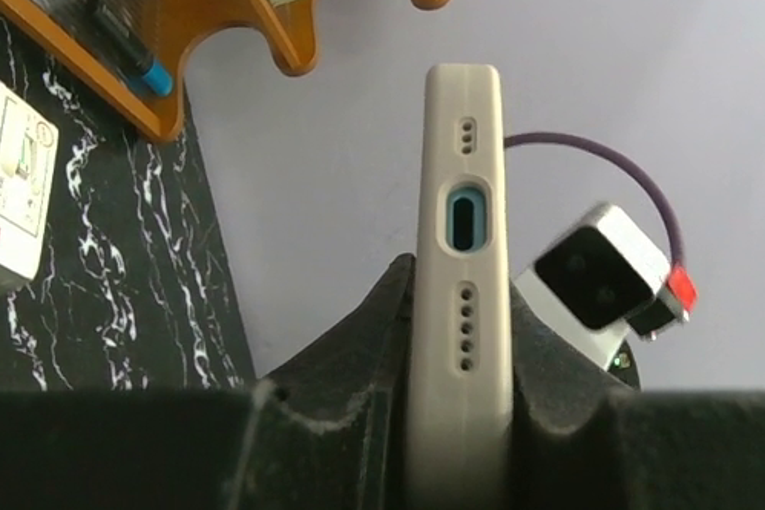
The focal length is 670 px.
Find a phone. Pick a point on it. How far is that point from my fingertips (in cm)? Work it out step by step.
Where the fingertips would meet: pixel (449, 273), depth ≈ 14.9 cm
Phone: pixel (460, 349), depth ≈ 8.6 cm
Ahead = object depth − fingertip depth = 8.6 − 14.9 = -6.3 cm
Right of the fingertips ≈ 0.2 cm
Down from the fingertips ≈ 0.2 cm
Total distance = √(ahead² + right² + down²) = √((-6.3)² + 0.2² + 0.2²) = 6.3 cm
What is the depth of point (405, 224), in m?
0.779
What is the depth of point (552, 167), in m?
0.765
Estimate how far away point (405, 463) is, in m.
0.079
